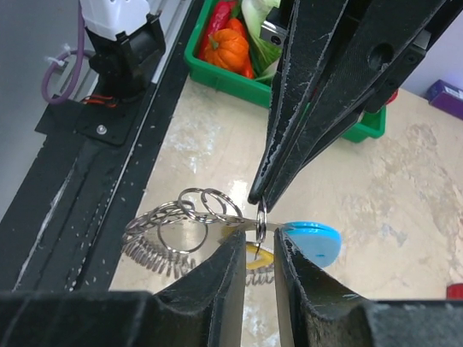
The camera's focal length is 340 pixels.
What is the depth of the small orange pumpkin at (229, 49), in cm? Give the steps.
Actual size ≈ 6.5 cm
Endpoints: (209, 42), (247, 55)
Size in pixels = sqrt((247 - 209)^2 + (55 - 42)^2) = 40 px
Distance = focal length * actual size / size in pixels = 340 * 6.5 / 40 = 55.2 cm
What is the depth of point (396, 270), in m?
0.60
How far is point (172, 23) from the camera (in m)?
0.61
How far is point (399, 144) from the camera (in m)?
0.70
